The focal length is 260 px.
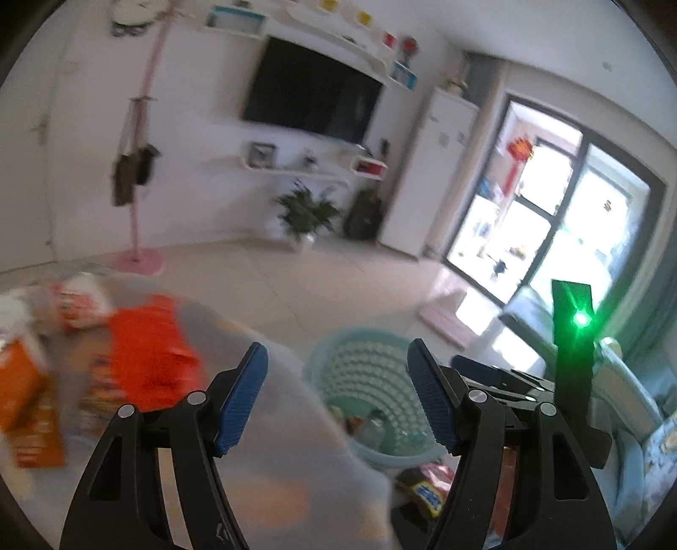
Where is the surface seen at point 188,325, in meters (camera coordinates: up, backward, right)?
(-0.050, -0.251, -0.166)

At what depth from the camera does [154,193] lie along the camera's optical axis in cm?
127.8

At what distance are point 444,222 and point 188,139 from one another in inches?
94.14

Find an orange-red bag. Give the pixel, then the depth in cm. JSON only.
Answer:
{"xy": [148, 351], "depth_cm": 14.7}

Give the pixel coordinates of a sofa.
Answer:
[626, 381]

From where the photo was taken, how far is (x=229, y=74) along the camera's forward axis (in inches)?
43.21

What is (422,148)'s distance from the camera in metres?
2.031

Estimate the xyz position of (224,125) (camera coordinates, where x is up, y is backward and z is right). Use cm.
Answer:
(96.8, -130.7, -70.9)

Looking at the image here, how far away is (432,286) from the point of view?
2.196 metres

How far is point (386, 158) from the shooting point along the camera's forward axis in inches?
89.23

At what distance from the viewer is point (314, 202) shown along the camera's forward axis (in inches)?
78.83

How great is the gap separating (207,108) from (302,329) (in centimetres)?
143.1

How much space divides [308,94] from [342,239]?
136.3 centimetres

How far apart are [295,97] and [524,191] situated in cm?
321.9

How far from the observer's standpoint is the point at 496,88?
5.586ft

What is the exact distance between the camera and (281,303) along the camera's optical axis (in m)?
1.444

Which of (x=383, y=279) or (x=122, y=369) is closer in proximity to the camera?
(x=122, y=369)

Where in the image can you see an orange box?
(21, 381)

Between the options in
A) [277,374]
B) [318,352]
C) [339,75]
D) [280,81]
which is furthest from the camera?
[339,75]

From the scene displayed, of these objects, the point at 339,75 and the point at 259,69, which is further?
the point at 339,75
